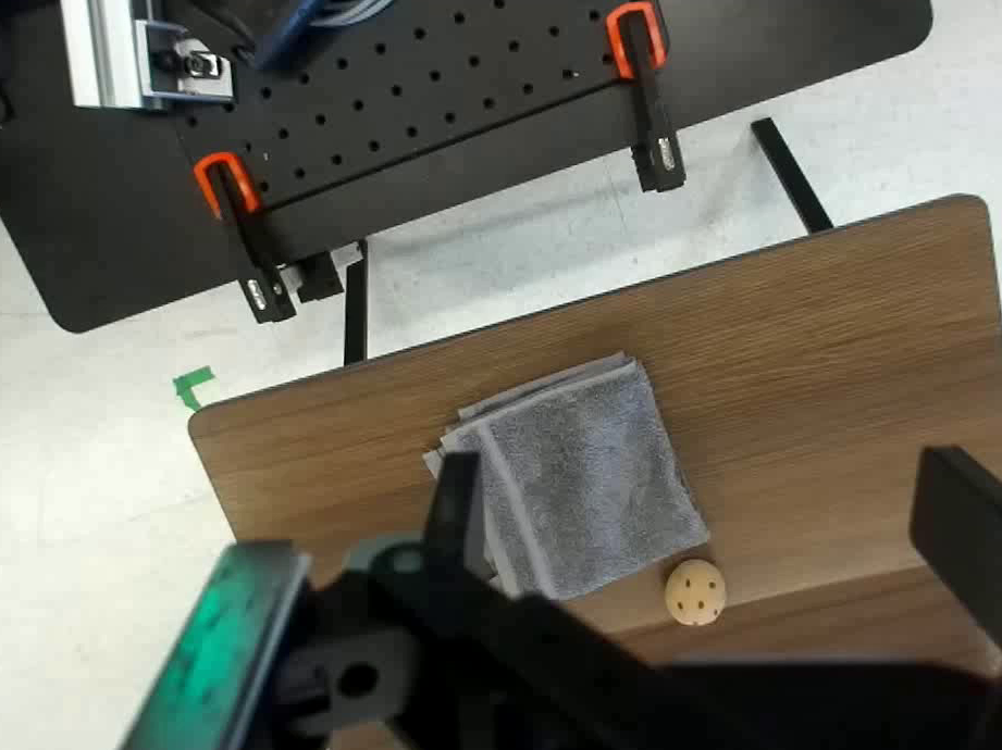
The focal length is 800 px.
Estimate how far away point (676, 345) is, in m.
0.609
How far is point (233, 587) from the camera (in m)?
0.105
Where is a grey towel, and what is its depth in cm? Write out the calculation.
Pixel: (590, 507)
Edge pixels: (533, 382), (610, 581)
Apparent span = sqrt((610 - 533)^2 + (581 - 382)^2) = 213 px
Physical span: about 17.7 cm
Distance from the camera = focal length * physical span / apparent span = 800 * 17.7 / 213 = 66.5 cm
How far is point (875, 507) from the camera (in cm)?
64.4
